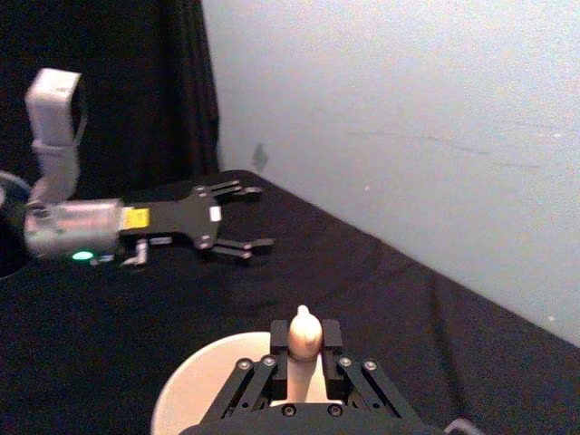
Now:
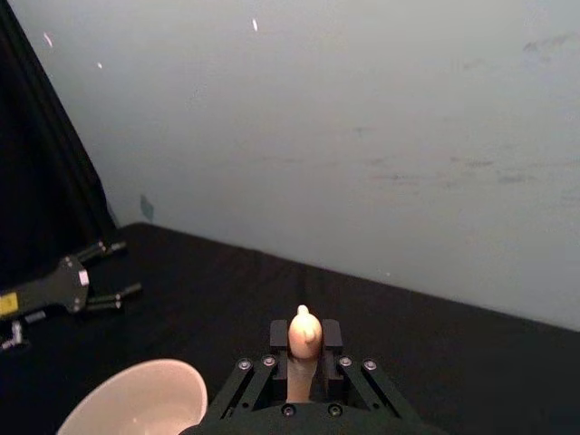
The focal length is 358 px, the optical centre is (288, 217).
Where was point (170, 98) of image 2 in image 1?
[335, 44]
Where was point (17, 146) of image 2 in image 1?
[156, 65]
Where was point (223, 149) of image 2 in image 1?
[380, 114]
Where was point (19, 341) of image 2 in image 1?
[142, 261]
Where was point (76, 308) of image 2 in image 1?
[203, 245]
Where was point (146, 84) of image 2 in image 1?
[310, 23]
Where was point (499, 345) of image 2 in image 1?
out of view
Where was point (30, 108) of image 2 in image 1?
[178, 29]
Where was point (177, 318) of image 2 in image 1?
[283, 285]
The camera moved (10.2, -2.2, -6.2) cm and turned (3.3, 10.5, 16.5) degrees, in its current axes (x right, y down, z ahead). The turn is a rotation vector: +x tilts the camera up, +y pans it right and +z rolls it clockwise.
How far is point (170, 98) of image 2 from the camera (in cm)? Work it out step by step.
In image 1: (335, 44)
Lens distortion: small
Without the rotation = (335, 44) rotated by (-3.3, -10.5, -16.5) degrees = (223, 71)
Parallax in x = 223 - 170 = 53 px
Pixels from centre = 223 - 288 = -65 px
Depth = (focal length * move right - pixels from centre * move ahead) / parallax = (358 * 10.2 - (-65) * (-6.2)) / 53 = (3651.6 - 403) / 53 = 3248.6 / 53 = 61.3 cm
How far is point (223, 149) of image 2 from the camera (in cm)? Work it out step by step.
In image 1: (380, 114)
Lens distortion: small
Without the rotation = (380, 114) rotated by (-3.3, -10.5, -16.5) degrees = (284, 126)
Parallax in x = 284 - 223 = 61 px
Pixels from centre = 284 - 288 = -4 px
Depth = (focal length * move right - pixels from centre * move ahead) / parallax = (358 * 10.2 - (-4) * (-6.2)) / 61 = (3651.6 - 24.8) / 61 = 3626.8 / 61 = 59.5 cm
